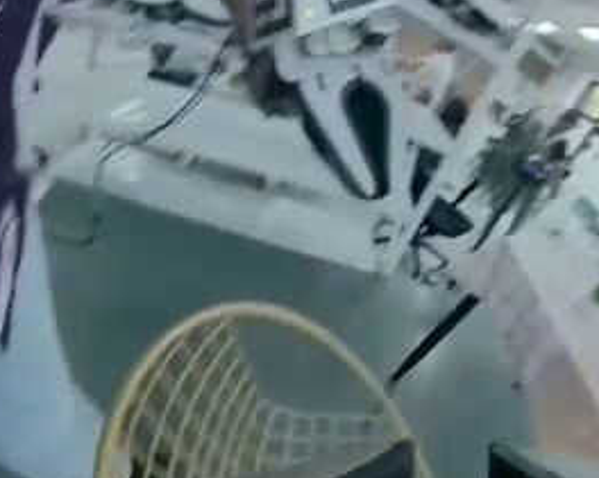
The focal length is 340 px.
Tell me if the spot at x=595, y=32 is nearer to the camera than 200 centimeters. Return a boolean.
False

